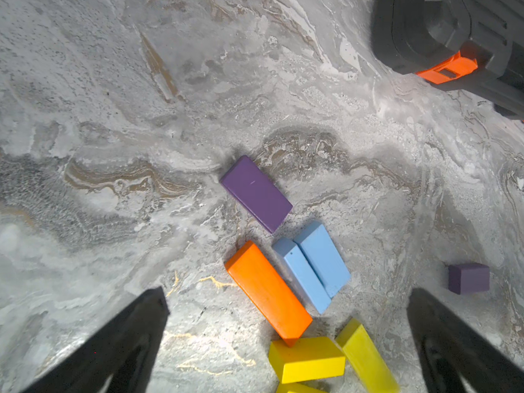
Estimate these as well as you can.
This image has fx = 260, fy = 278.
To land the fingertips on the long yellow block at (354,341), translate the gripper 3 in right, 7 in down and 3 in forward.
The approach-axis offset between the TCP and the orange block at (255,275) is 3 in.
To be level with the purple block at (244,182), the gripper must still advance 5 in.
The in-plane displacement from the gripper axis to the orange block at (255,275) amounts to 1 in left and 3 in down.
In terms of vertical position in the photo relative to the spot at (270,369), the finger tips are further up.
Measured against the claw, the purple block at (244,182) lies left.
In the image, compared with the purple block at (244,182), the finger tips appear lower.
